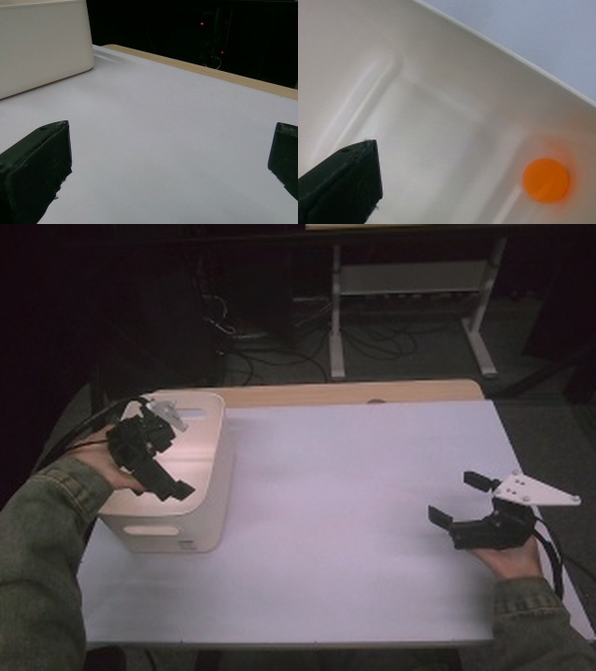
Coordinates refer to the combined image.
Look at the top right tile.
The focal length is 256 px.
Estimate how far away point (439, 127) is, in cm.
26.5
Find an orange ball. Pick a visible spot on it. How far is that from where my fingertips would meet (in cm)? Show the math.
Where the fingertips would meet: at (504, 149), depth ≈ 11.4 cm
Orange ball: at (547, 181), depth ≈ 24.7 cm
Forward = object depth − fingertip depth = 24.7 − 11.4 = 13.3 cm
Right of the fingertips ≈ 5.4 cm
Down from the fingertips ≈ 4.0 cm
Straight-line distance = √(forward² + right² + down²) = √(13.3² + 5.4² + 4.0²) = 14.9 cm
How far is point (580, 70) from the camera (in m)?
0.261
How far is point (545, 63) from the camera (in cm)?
26.5
